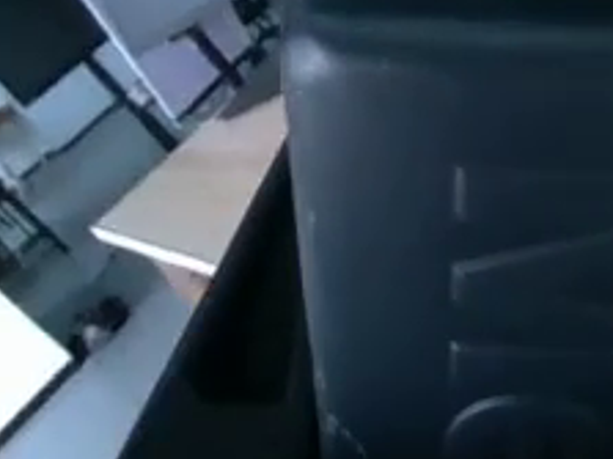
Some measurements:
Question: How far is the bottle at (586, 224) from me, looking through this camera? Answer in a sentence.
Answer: I'd estimate 5.5 centimeters.

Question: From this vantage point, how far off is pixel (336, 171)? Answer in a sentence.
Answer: It's roughly 5.5 centimeters from the lens.

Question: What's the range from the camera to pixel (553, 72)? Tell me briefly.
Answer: 4.9 centimeters, roughly.

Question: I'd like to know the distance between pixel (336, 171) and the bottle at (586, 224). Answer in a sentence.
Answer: It's about 1.6 centimeters.

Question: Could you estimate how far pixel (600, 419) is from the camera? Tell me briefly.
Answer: Close to 6.6 centimeters.

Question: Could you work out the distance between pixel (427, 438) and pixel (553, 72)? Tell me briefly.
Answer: Estimated: 3.2 centimeters.

